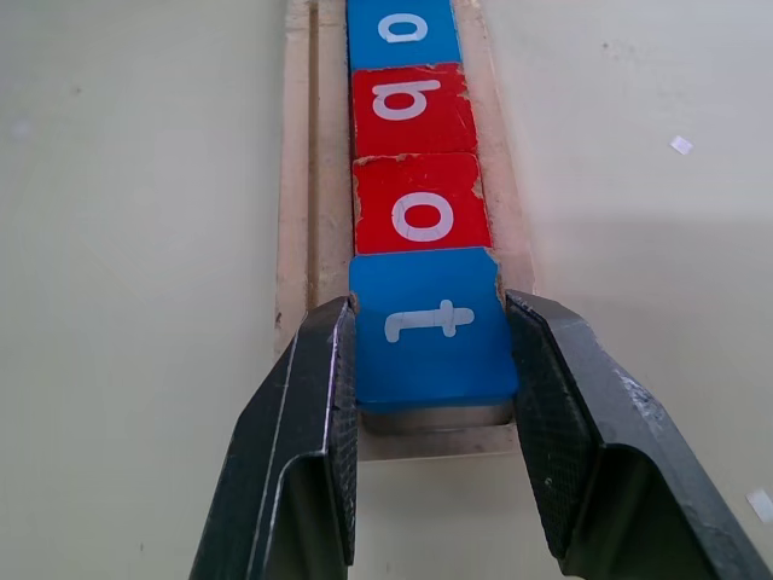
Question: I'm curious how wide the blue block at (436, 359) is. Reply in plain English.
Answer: That'd be about 2.9 cm.

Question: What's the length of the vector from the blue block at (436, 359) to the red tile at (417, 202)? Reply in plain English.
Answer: About 3.9 cm, straight-line.

